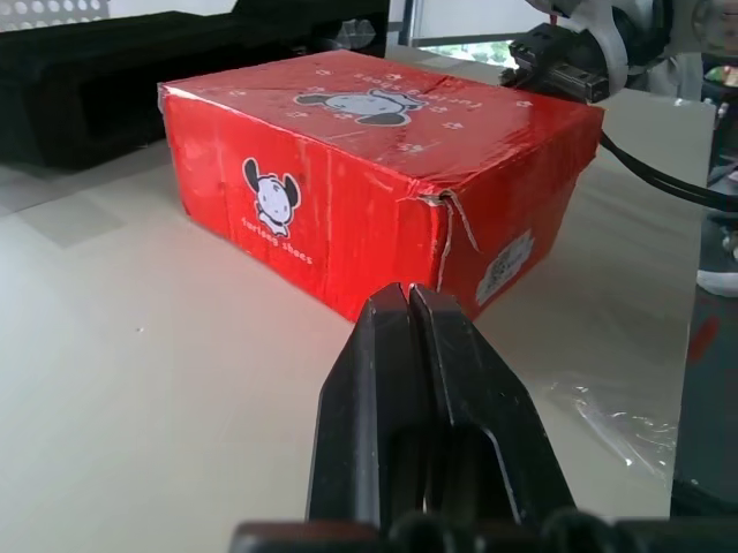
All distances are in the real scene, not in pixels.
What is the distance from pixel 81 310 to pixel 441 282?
0.168 m

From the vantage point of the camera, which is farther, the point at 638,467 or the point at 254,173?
the point at 254,173

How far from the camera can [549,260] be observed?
0.279 metres

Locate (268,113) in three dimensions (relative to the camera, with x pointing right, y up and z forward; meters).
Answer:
(-0.047, 0.078, 0.217)

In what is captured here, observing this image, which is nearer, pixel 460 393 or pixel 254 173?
pixel 460 393

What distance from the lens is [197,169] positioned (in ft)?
0.867

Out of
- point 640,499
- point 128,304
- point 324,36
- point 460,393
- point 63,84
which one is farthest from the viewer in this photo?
point 324,36

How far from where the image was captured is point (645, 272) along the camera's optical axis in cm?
27.7

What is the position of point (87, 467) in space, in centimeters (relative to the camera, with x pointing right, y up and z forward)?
(-9.5, -6.5, 15.4)

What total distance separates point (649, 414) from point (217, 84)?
0.891ft

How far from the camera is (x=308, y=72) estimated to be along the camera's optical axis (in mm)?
285

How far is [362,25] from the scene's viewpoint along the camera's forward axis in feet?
2.172

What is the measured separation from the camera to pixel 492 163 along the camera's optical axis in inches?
7.03

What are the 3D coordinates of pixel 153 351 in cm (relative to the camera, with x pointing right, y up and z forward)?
(-9.2, -3.2, 19.7)

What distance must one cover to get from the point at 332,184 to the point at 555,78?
181mm

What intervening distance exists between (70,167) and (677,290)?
16.48 inches

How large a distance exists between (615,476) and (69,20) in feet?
1.680

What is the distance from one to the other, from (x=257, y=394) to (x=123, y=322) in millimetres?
78

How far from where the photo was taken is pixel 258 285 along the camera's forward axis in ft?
0.789

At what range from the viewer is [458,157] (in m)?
0.182

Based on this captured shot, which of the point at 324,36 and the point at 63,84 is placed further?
the point at 324,36

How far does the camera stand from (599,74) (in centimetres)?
28.3

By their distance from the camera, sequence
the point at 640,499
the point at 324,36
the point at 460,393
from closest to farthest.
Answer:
the point at 460,393 → the point at 640,499 → the point at 324,36
